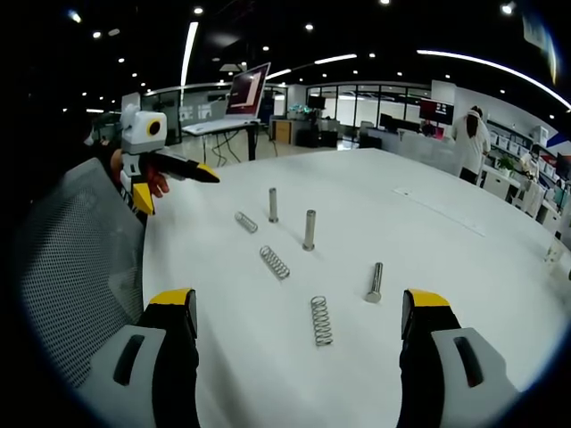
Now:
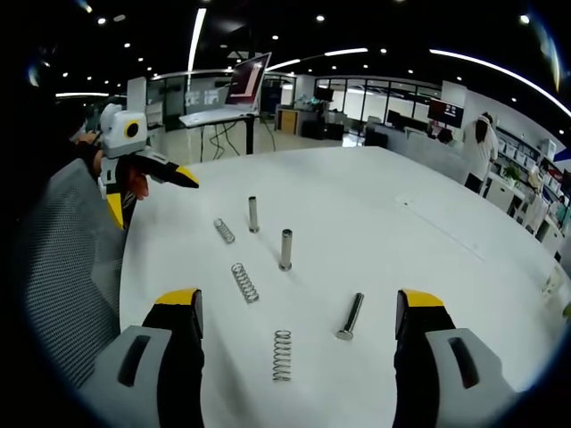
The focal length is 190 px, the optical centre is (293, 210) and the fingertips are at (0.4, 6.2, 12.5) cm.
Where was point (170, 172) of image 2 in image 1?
[191, 169]
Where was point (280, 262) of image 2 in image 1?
[304, 243]
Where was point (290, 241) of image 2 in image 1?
[314, 221]
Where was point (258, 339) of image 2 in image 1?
[293, 310]
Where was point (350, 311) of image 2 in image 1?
[373, 278]
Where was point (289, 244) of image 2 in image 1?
[313, 224]
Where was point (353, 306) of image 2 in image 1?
[375, 273]
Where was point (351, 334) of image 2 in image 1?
[379, 295]
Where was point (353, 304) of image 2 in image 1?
[374, 272]
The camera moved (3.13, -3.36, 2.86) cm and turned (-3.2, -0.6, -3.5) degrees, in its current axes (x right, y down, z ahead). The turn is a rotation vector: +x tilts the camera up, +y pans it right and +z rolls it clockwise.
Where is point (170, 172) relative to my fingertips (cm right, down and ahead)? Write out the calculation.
Same point in image 1: (191, 169)
Lens distortion: too large to triangulate
Depth by eye ≈ 24.6 cm
Right of the camera ≈ -19.0 cm
Down from the camera ≈ -6.0 cm
From the fingertips = (right, down, depth) − fingertips = (-19.0, -6.0, 24.6) − (0.4, 6.2, 12.5) = (-19.4, -12.2, 12.1) cm
Between the fingers? no
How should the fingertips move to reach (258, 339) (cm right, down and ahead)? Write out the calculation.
Same point in image 1: (293, 310)
Lens distortion: too large to triangulate
Depth by eye ≈ 15.0 cm
Right of the camera ≈ -3.4 cm
Down from the camera ≈ 12.4 cm
From the fingertips = (right, down, depth) − fingertips = (-3.4, 12.4, 15.0) − (0.4, 6.2, 12.5) = (-3.8, 6.2, 2.5) cm
Between the fingers? no
